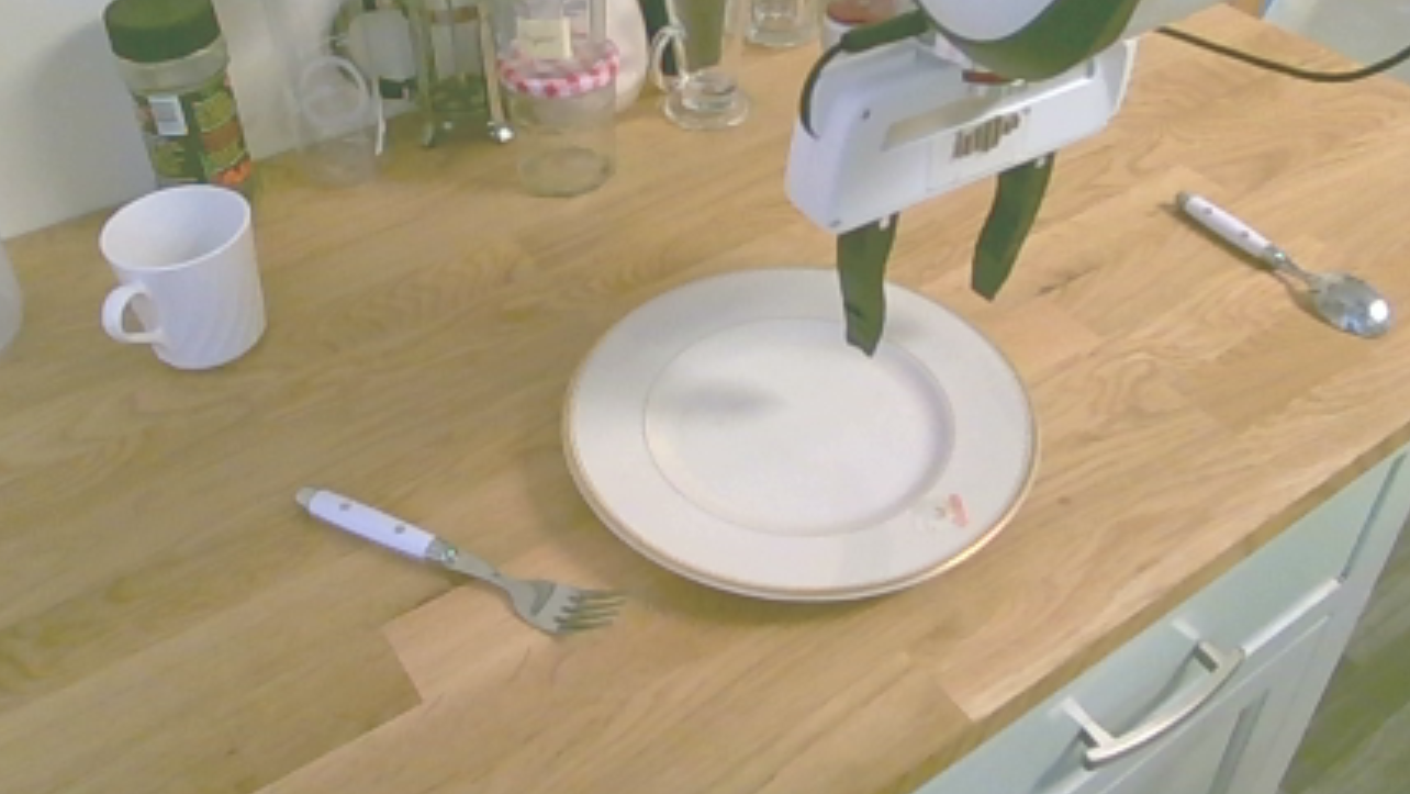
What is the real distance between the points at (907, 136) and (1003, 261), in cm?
14.3
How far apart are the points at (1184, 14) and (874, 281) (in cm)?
23.1
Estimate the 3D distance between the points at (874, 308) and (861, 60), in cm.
14.6
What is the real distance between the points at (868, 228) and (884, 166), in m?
0.04
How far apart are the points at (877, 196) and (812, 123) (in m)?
0.05
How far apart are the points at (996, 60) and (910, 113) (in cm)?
13.9
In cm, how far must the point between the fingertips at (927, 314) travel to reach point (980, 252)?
4.7
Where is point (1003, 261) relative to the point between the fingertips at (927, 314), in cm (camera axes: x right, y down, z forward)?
4.0, -2.9, -0.6
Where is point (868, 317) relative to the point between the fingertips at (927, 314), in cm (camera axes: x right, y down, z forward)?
-3.9, 0.0, -4.1
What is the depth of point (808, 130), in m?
0.58
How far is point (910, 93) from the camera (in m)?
0.58
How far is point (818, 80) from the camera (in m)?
0.56
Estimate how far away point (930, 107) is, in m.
0.60
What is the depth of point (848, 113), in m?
0.57
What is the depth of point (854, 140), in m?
0.57
